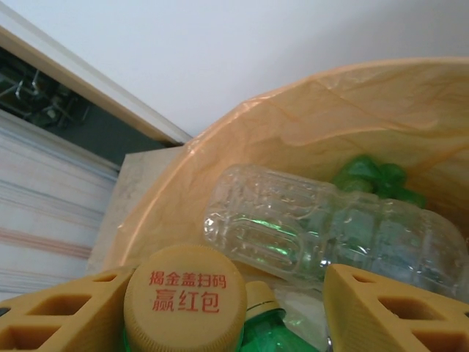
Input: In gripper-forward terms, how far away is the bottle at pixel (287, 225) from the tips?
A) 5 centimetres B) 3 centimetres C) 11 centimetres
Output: A) 5 centimetres
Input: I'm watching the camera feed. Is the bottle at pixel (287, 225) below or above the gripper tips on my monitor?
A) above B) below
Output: A) above
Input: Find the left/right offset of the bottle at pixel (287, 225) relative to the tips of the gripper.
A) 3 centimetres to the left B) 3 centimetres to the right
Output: B) 3 centimetres to the right
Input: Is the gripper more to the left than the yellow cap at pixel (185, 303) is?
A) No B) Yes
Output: A) No
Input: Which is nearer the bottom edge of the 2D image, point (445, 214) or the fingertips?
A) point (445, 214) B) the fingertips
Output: B) the fingertips
